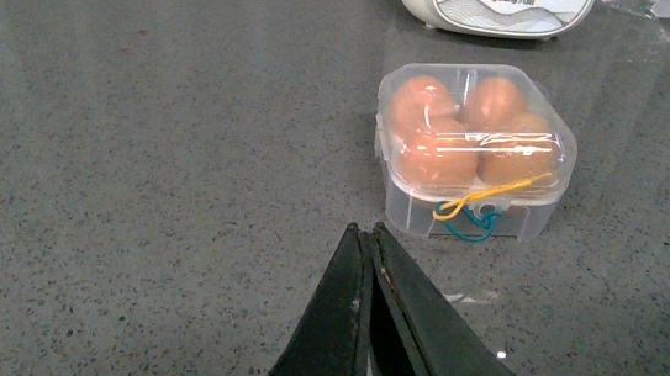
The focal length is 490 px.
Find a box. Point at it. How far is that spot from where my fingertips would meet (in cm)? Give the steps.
Where the fingertips would meet: at (356, 241), depth ≈ 10.2 cm
Box: at (471, 133), depth ≈ 25.4 cm
Forward = object depth - fingertip depth = 25.4 - 10.2 = 15.2 cm
Right of the fingertips ≈ 7.3 cm
Down from the fingertips ≈ -2.4 cm
Straight-line distance = √(forward² + right² + down²) = √(15.2² + 7.3² + (-2.4)²) = 17.0 cm
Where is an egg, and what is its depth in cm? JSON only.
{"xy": [422, 99], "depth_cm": 28.7}
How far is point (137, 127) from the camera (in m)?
0.350
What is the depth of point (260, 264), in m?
0.252
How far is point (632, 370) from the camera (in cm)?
21.5
